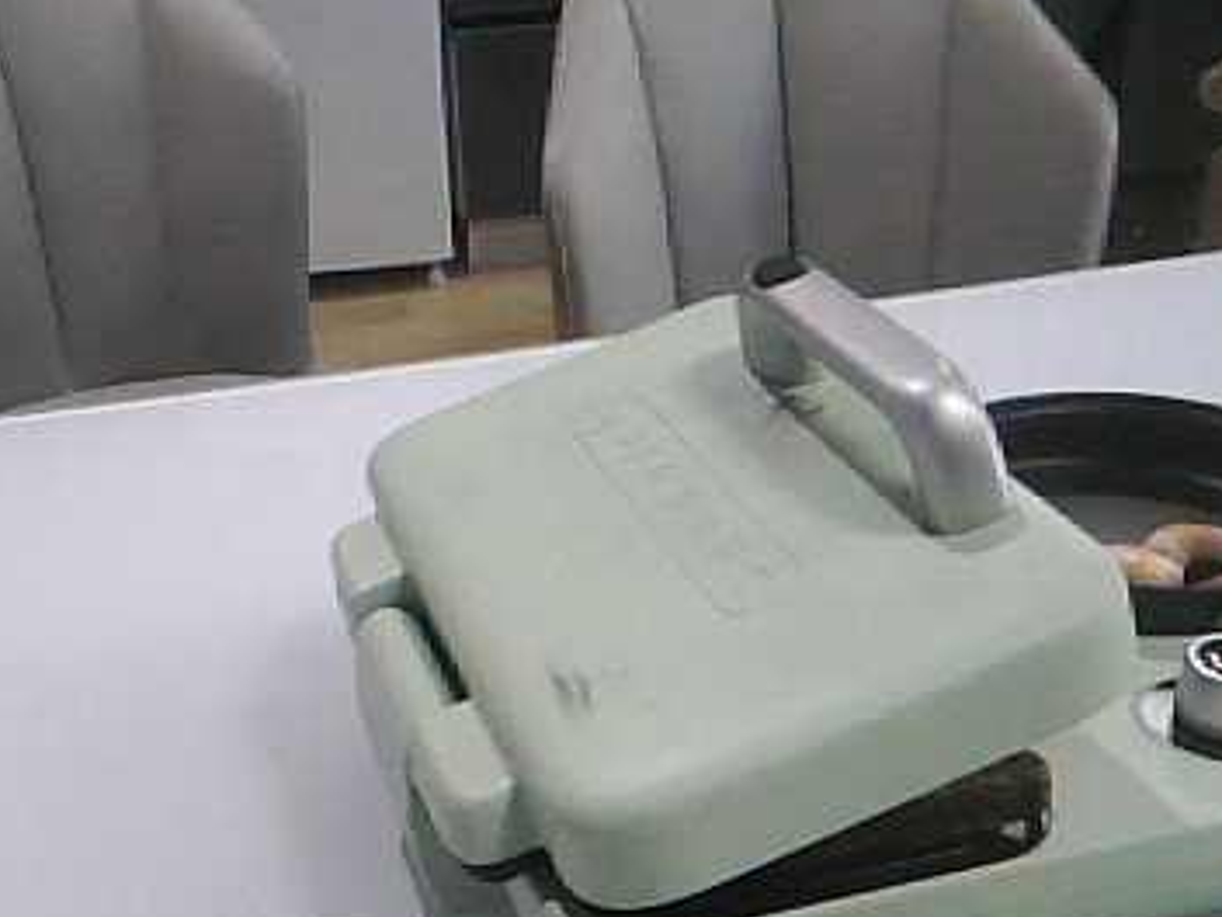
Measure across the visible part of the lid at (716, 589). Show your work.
True span ≈ 17.9 cm
Edges: (403, 722), (1001, 469)
Apparent span = sqrt((1001 - 403)^2 + (722 - 469)^2) = 649 px
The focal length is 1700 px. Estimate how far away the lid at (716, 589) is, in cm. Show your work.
Depth = focal length * true span / apparent span = 1700 * 17.9 / 649 = 46.9 cm
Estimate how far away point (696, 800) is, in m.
0.42
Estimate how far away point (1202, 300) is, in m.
1.00
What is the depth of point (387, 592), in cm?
55.1
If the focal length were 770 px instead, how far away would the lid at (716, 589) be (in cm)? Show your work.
Depth = focal length * true span / apparent span = 770 * 17.9 / 649 = 21.2 cm
